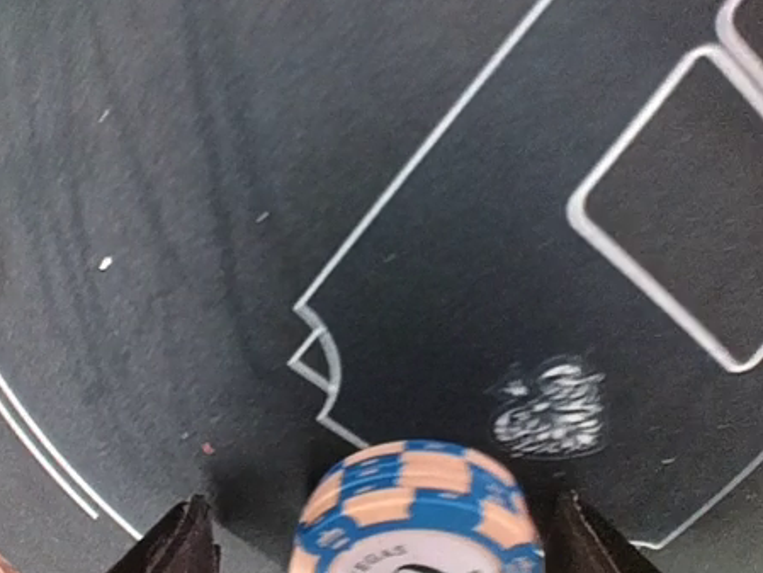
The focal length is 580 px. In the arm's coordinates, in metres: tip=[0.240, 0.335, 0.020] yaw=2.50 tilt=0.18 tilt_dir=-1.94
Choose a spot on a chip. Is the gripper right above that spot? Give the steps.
Chip: at (417, 543)
Where the gripper would land: (382, 534)
Error right in the image ≈ 0.006 m
Error up in the image ≈ 0.012 m
Image right, in the arm's axes = (cos(yaw), sin(yaw)) = (cos(2.50), sin(2.50)) = (-0.801, 0.598)
Image up, in the arm's axes = (-sin(yaw), cos(yaw)) = (-0.598, -0.801)
Move = error right × image right + error up × image up = 0.006 × (-0.801, 0.598) + 0.012 × (-0.598, -0.801) = (-0.012, -0.006) m
Target = tip + move = (0.240, 0.335) + (-0.012, -0.006) = (0.228, 0.329) m
Length of the move = √((-0.012)² + (-0.006)²) = 0.013 m
Lined up (within 0.02 m)? 0.013 < 0.02, so yes
